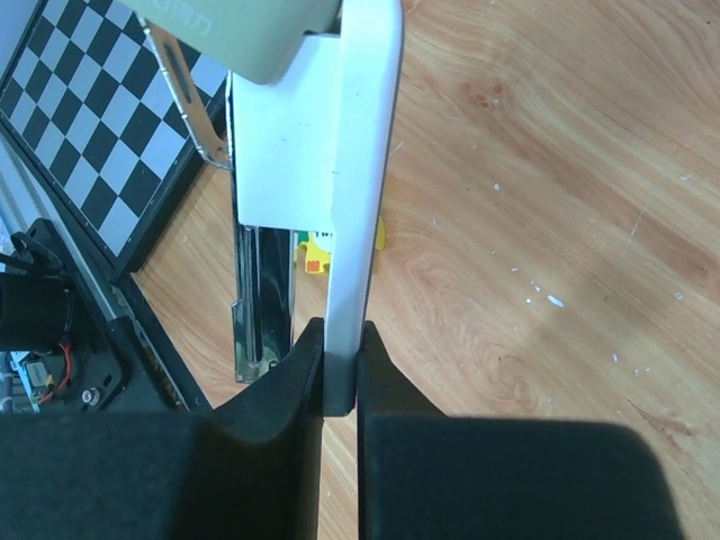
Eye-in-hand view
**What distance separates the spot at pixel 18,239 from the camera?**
Roughly 0.44 m from the viewpoint.

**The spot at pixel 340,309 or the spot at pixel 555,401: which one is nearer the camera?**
The spot at pixel 340,309 is the nearer one.

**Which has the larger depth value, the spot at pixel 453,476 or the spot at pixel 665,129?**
The spot at pixel 665,129 is the more distant one.

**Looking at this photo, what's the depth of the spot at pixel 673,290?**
Its depth is about 0.22 m.

